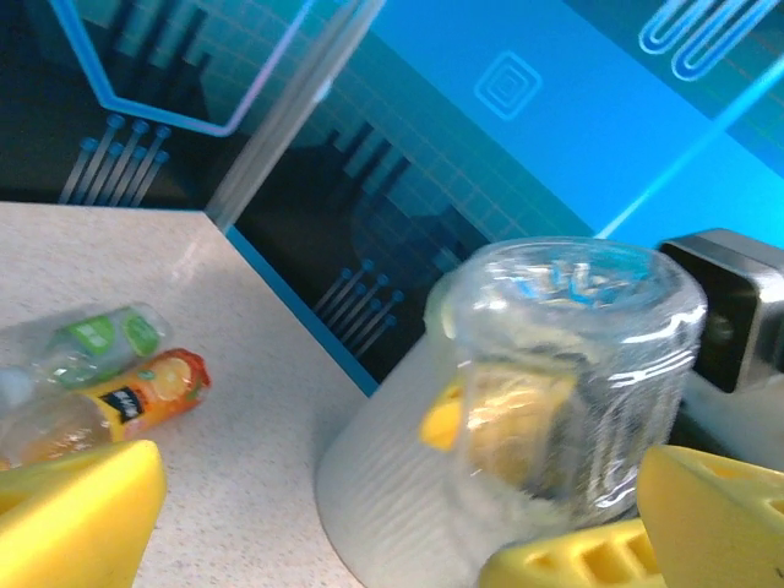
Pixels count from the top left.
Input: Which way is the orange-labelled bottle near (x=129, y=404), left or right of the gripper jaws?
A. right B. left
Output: B
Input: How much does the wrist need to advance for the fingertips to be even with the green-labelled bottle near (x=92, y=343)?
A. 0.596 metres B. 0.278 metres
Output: B
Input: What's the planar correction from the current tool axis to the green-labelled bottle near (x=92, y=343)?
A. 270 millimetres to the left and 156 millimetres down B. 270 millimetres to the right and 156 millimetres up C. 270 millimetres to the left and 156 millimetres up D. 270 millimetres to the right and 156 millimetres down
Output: A
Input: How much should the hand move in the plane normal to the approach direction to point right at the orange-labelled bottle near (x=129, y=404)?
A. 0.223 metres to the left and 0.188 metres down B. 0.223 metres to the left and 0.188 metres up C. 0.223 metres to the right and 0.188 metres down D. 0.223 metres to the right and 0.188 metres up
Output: A
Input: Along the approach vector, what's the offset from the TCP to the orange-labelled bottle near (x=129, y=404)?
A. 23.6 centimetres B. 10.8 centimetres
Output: A
